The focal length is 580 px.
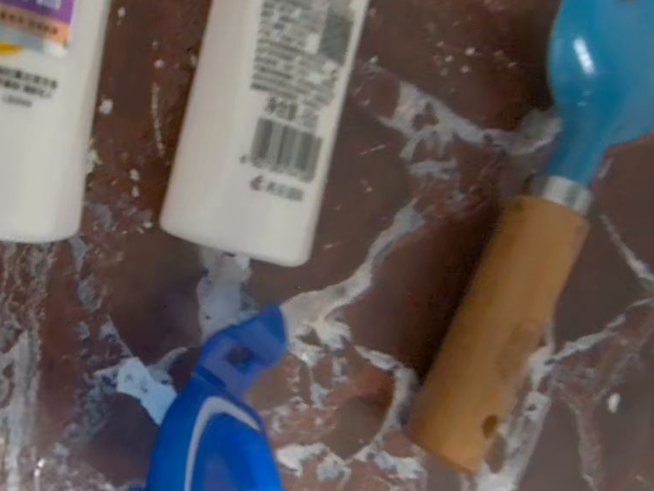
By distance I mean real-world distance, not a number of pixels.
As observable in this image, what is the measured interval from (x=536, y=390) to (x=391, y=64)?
0.131m

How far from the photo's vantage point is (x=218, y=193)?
0.129 m

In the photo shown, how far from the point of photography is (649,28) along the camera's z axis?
21.9cm

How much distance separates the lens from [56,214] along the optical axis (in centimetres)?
10.4

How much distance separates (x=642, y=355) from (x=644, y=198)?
0.200 ft

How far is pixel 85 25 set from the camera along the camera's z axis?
102mm

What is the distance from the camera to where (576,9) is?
0.200 m

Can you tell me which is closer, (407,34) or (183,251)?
(183,251)

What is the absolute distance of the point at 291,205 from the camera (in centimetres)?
13.7

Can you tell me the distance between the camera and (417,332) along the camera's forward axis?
209mm

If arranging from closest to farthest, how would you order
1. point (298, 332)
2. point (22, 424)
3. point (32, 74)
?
point (32, 74) < point (22, 424) < point (298, 332)

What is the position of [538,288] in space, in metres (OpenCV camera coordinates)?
(0.058, 0.011, 0.204)

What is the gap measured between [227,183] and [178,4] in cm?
4.6

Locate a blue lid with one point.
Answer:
(225, 455)

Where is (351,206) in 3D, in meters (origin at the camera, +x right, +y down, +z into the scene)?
(0.006, -0.011, 0.184)

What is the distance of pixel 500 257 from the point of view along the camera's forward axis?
0.674 feet

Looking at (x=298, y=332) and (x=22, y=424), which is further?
(x=298, y=332)

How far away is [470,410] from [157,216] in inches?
4.34
